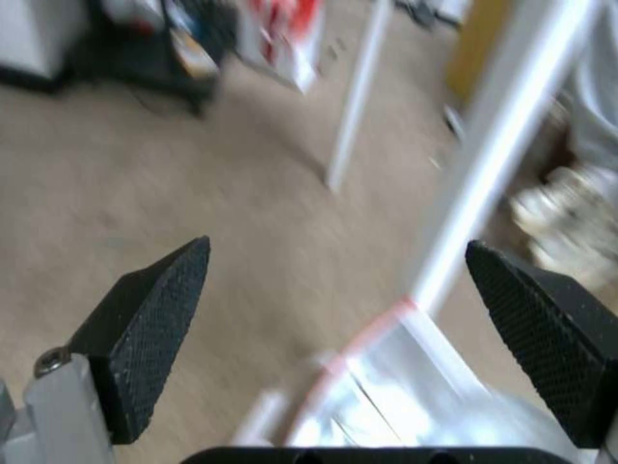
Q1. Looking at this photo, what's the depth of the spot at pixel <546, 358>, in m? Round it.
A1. Roughly 0.08 meters.

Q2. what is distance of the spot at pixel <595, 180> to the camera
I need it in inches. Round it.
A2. Roughly 29 inches.

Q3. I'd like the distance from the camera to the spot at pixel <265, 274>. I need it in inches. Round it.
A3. Roughly 26 inches from the viewpoint.

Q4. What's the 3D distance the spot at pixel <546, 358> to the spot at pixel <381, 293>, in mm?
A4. roughly 641 millimeters

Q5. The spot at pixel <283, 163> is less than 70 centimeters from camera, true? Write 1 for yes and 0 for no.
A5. 0

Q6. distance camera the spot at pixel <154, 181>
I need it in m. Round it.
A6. It's roughly 0.76 meters from the lens.

